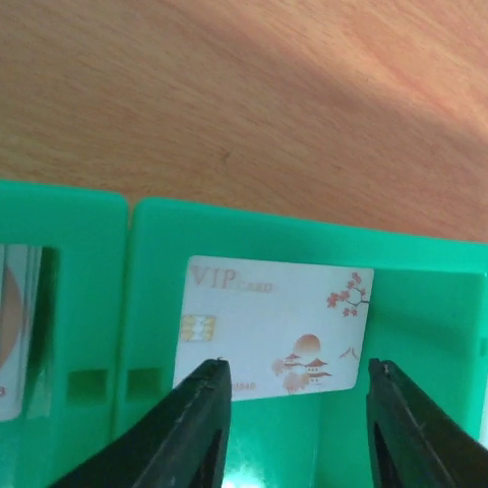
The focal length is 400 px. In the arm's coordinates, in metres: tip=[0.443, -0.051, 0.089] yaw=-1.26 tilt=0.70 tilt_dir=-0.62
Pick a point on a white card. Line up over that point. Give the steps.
White card: at (286, 322)
Where the gripper would land: (217, 331)
Error right in the image ≈ 0.027 m
Error up in the image ≈ -0.001 m
Image right, in the arm's axes = (cos(yaw), sin(yaw)) = (cos(-1.26), sin(-1.26)) = (0.306, -0.952)
Image up, in the arm's axes = (-sin(yaw), cos(yaw)) = (0.952, 0.306)
Move = error right × image right + error up × image up = 0.027 × (0.306, -0.952) + (-0.001) × (0.952, 0.306) = (0.007, -0.026) m
Goal = tip + move = (0.443, -0.051) + (0.007, -0.026) = (0.450, -0.077) m
Length of the move = √(0.007² + (-0.026)²) = 0.027 m
Lined up before the move (within 0.02 m)? 0.027 ≥ 0.02, so no
